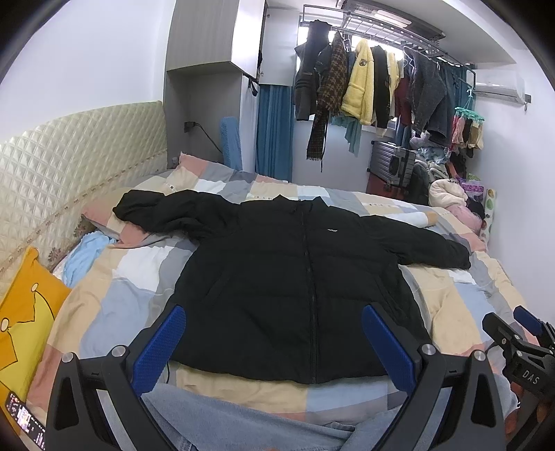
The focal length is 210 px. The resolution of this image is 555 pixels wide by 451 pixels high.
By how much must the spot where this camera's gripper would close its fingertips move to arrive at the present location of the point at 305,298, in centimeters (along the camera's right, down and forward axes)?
(6.2, 8.0, 28.9)

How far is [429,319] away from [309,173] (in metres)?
2.341

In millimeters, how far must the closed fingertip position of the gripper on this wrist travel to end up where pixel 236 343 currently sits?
243

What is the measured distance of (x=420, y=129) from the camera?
1.257m

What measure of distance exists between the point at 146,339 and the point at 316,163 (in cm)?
262.2

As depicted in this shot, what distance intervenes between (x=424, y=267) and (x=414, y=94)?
62.02 inches

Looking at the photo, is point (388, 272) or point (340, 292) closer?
point (340, 292)

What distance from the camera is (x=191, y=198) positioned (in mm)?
672

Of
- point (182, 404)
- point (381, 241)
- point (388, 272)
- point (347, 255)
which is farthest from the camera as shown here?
point (381, 241)

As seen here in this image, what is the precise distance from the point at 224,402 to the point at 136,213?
65.8cm

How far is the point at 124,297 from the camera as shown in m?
0.420

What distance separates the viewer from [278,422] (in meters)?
0.237

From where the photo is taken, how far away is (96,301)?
39.2cm

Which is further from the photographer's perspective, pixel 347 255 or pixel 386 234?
pixel 386 234

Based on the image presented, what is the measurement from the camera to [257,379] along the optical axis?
30.1cm

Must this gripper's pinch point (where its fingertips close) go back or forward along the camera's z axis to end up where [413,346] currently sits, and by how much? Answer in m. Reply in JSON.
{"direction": "back", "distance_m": 0.064}

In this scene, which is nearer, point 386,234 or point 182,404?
point 182,404

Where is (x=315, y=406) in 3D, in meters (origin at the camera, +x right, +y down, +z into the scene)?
(0.068, 0.276, 0.275)

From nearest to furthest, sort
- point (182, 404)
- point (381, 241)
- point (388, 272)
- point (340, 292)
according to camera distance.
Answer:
point (182, 404) < point (340, 292) < point (388, 272) < point (381, 241)

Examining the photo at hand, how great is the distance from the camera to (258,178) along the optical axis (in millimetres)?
1170

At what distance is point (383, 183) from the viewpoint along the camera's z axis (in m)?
2.011

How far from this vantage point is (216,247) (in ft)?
1.905

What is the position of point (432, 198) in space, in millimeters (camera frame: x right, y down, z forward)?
(1542, -425, 1634)

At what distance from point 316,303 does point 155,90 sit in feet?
5.120

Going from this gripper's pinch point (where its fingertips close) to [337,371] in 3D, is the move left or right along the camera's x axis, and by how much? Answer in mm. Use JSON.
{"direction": "right", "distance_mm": 105}

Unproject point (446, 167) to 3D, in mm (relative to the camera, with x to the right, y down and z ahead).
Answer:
(1795, -781, 1586)

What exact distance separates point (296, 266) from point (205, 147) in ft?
4.866
